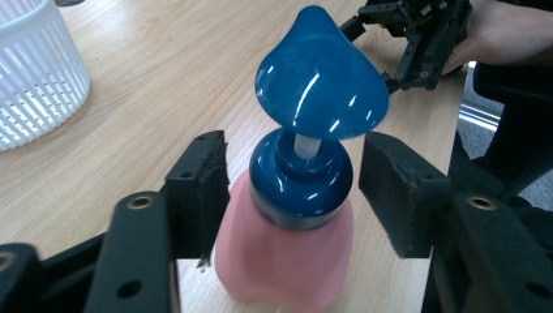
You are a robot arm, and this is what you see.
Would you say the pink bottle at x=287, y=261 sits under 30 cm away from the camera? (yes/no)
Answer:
yes
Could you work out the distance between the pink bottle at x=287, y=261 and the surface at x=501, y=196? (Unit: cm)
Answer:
about 28.0 cm
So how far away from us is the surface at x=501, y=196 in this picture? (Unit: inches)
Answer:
about 11.3 in
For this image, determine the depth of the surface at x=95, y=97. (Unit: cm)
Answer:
about 28.5 cm
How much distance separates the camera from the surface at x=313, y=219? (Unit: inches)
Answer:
about 3.5 in
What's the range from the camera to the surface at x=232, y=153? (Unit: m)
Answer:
about 0.257 m
